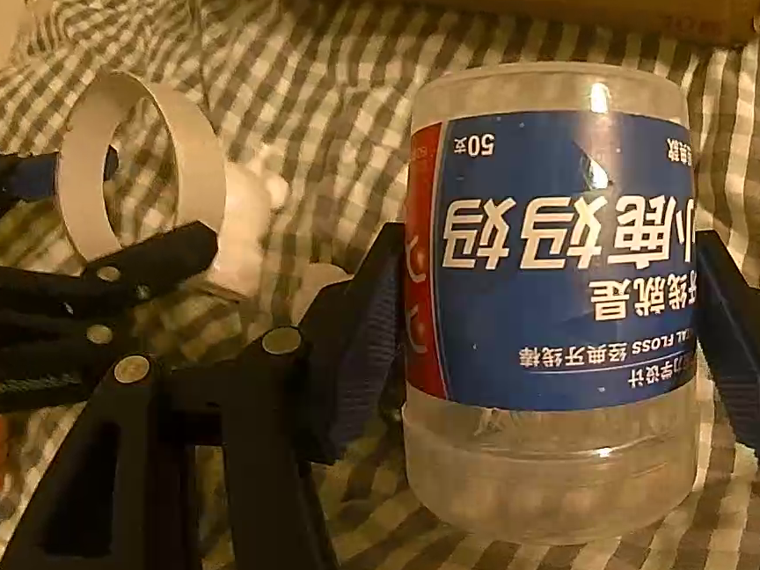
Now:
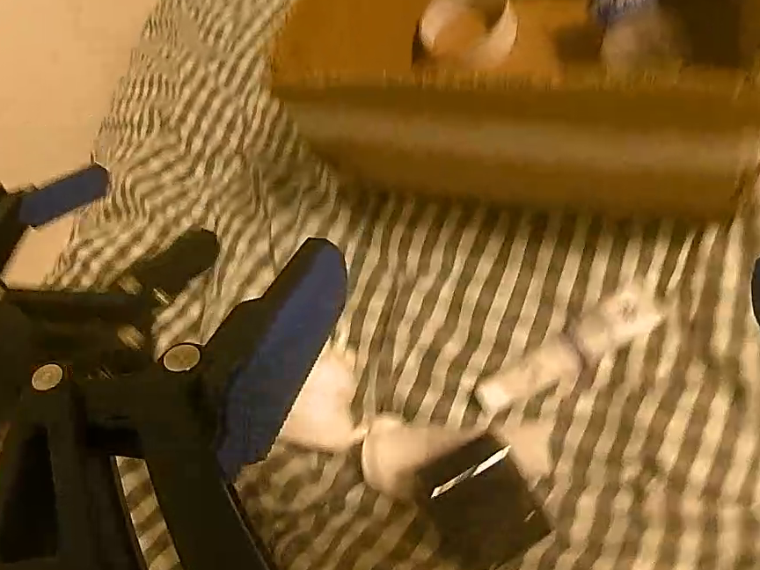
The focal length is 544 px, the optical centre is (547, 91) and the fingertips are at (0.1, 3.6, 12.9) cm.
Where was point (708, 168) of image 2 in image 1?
out of view
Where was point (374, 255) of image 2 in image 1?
[319, 69]
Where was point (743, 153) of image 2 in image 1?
out of view
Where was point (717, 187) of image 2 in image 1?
out of view
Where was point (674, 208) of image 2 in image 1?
[683, 17]
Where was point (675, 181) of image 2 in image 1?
out of view
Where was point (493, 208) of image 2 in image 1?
[465, 14]
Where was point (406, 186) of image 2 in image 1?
out of view
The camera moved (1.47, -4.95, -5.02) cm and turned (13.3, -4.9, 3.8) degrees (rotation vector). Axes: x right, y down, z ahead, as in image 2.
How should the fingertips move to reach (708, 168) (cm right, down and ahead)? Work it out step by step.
Match in image 1: out of view, so can't triangulate
Depth by eye: about 26.2 cm
Right of the camera: about 8.0 cm
Down from the camera: about 3.8 cm
From the fingertips = (right, down, depth) - fingertips = (8.0, 3.8, 26.2) - (0.1, 3.6, 12.9) = (7.9, 0.2, 13.3) cm
Between the fingers? no
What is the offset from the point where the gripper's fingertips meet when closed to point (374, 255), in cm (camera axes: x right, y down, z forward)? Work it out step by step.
Match in image 1: (319, 69)
Lens distortion: too large to triangulate
Depth by eye: about 35.0 cm
Right of the camera: about -12.0 cm
Down from the camera: about 11.3 cm
From the fingertips = (right, down, depth) - fingertips = (-12.0, 11.3, 35.0) - (0.1, 3.6, 12.9) = (-12.1, 7.7, 22.1) cm
Between the fingers? no
